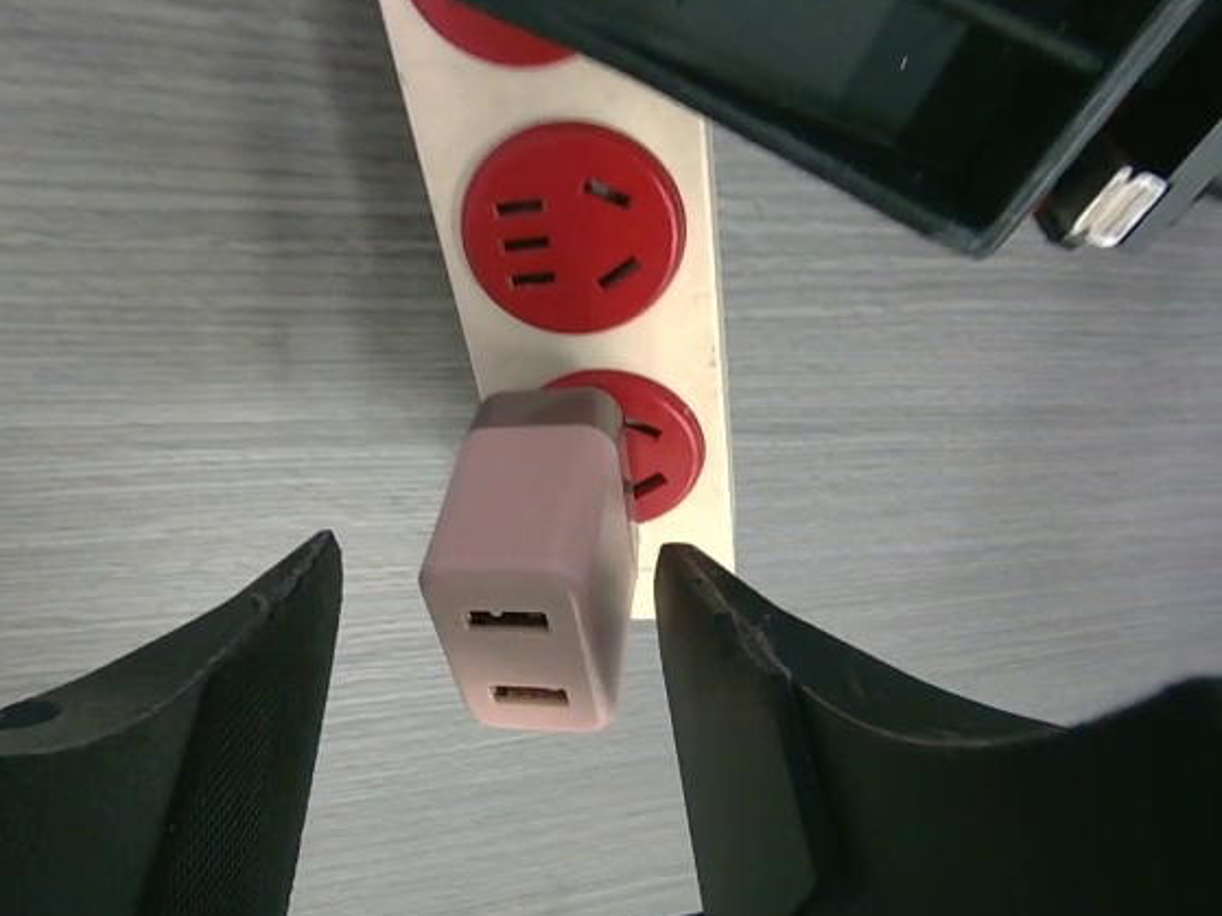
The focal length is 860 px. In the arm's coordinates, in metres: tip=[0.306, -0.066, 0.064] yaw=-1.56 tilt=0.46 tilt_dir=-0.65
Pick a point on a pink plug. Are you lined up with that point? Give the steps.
Pink plug: at (527, 573)
Spot straight below the gripper: (505, 549)
Gap right in the picture ≈ -0.005 m (as if seen from straight overhead; perspective puts the point's pixel right of the landing spot)
Gap up in the picture ≈ 0.017 m (as if seen from straight overhead; perspective puts the point's pixel below the landing spot)
Picture right, in the arm's axes = (cos(yaw), sin(yaw)) = (cos(-1.56), sin(-1.56)) = (0.011, -1.000)
Picture up, in the arm's axes = (-sin(yaw), cos(yaw)) = (1.000, 0.011)
Move = gap right × picture right + gap up × picture up = -0.005 × (0.011, -1.000) + 0.017 × (1.000, 0.011) = (0.017, 0.005) m
Target = tip + move = (0.306, -0.066) + (0.017, 0.005) = (0.323, -0.061) m
Distance to move = √(0.017² + 0.005²) = 0.018 m
Lined up (within 0.02 m)? 0.018 < 0.02, so yes
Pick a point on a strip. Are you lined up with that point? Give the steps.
Strip: at (440, 158)
Spot straight below the gripper: (505, 549)
Gap right in the picture ≈ -0.005 m
Gap up in the picture ≈ 0.063 m
Picture right, in the arm's axes = (cos(yaw), sin(yaw)) = (cos(-1.56), sin(-1.56)) = (0.011, -1.000)
Picture up, in the arm's axes = (-sin(yaw), cos(yaw)) = (1.000, 0.011)
Move = gap right × picture right + gap up × picture up = -0.005 × (0.011, -1.000) + 0.063 × (1.000, 0.011) = (0.063, 0.006) m
Target = tip + move = (0.306, -0.066) + (0.063, 0.006) = (0.369, -0.060) m
Distance to move = √(0.063² + 0.006²) = 0.063 m
Lined up (within 0.02 m)? 0.063 ≥ 0.02, so no
